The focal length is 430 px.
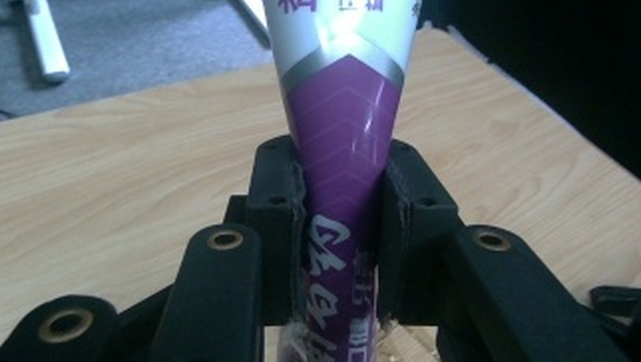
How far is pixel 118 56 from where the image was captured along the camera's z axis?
134.0 cm

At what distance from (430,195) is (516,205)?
0.352 m

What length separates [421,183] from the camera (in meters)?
0.086

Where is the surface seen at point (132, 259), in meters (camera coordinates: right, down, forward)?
(-0.129, 0.054, 0.290)

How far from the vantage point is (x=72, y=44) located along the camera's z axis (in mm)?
1331

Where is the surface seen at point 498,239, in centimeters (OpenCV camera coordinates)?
(3.0, 1.0, 7.7)

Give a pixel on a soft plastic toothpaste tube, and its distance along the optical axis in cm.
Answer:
[337,110], 8.5 cm

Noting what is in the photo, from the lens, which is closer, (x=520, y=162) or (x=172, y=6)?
(x=520, y=162)

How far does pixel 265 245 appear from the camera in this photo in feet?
0.259

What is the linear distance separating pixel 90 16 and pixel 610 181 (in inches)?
62.85

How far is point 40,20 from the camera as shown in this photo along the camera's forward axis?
4.288 feet

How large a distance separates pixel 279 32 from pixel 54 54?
143.2cm

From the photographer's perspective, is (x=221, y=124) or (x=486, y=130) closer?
(x=221, y=124)

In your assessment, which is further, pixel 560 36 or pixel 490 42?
pixel 490 42

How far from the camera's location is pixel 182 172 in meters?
0.345

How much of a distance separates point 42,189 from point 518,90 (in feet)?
1.668

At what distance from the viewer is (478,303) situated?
0.215ft

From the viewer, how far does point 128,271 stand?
0.284 metres
